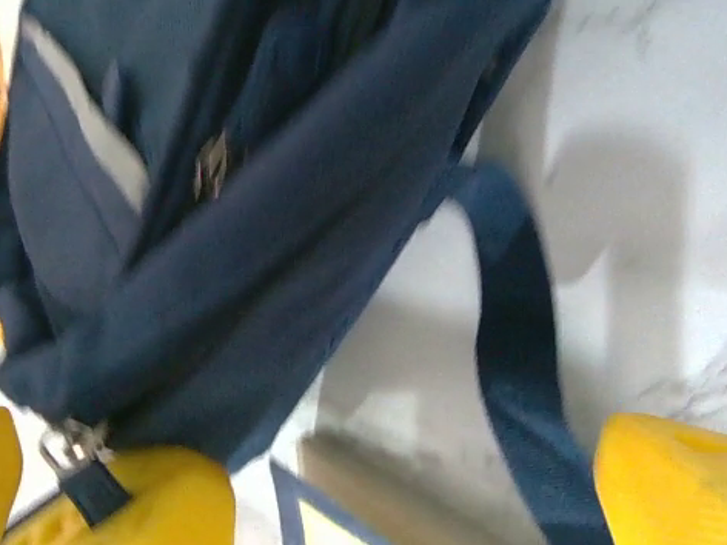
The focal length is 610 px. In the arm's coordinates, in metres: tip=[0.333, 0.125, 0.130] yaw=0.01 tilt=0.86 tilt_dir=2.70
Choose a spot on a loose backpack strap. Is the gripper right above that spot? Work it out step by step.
Loose backpack strap: pixel (513, 344)
Going straight down, the gripper lands at: (604, 309)
Offset right in the picture ~ -0.023 m
Offset up in the picture ~ -0.014 m
Picture right, in the arm's axes = (cos(yaw), sin(yaw)) = (cos(0.01), sin(0.01)) = (1.000, 0.010)
Picture up, in the arm's axes = (-sin(yaw), cos(yaw)) = (-0.010, 1.000)
Move = offset right * picture right + offset up * picture up = -0.023 * (1.000, 0.010) + (-0.014) * (-0.010, 1.000) = (-0.023, -0.014) m
Goal = tip + move = (0.333, 0.125) + (-0.023, -0.014) = (0.310, 0.111) m
Distance to move = sqrt((-0.023)**2 + (-0.014)**2) = 0.027 m
Lined up (within 0.02 m)? 0.027 >= 0.02, so no
